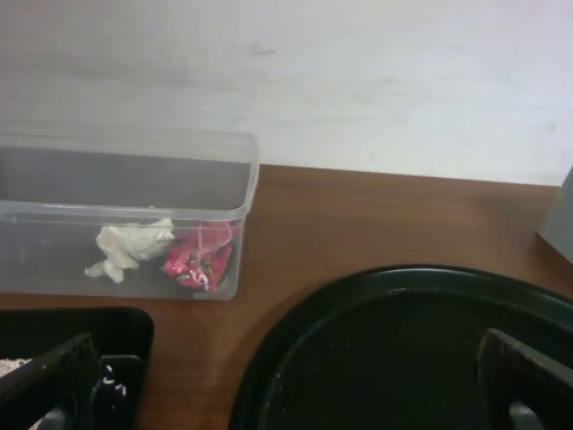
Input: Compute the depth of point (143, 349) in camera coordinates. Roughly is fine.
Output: 11 inches
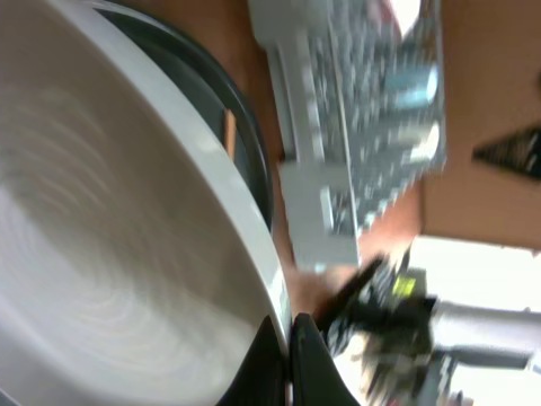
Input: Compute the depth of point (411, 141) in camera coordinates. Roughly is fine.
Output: 28 inches
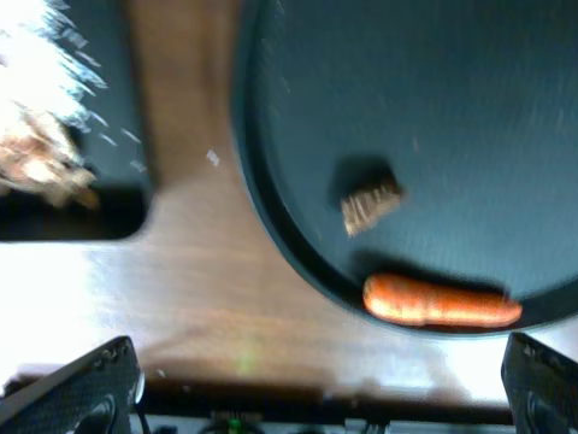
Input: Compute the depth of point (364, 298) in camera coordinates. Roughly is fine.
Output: 12 inches
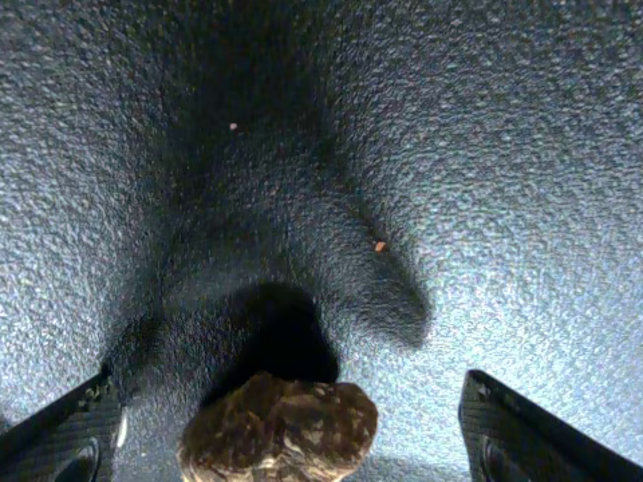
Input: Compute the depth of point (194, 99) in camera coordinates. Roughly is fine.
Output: 3 inches
